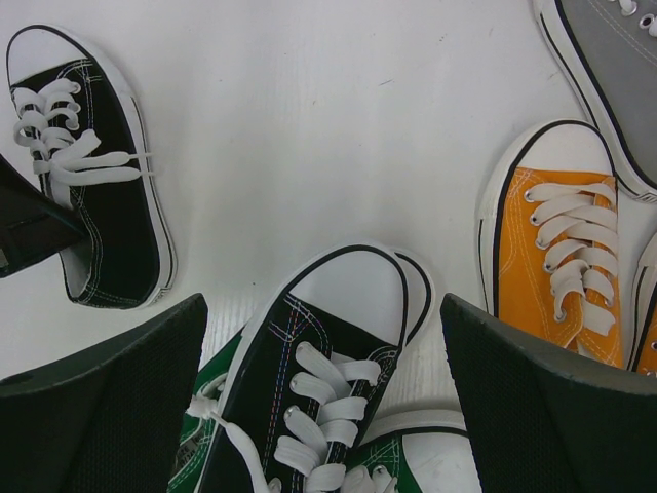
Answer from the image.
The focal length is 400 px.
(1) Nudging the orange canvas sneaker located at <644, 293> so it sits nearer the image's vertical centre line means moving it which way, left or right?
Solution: left
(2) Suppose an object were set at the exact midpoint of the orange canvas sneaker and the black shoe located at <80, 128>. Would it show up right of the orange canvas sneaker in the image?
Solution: no
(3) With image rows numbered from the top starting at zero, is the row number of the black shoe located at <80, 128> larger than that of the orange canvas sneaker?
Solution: no
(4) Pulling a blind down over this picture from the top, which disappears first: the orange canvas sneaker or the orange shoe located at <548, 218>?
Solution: the orange shoe
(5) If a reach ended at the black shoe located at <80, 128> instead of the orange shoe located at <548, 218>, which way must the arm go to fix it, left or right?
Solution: right
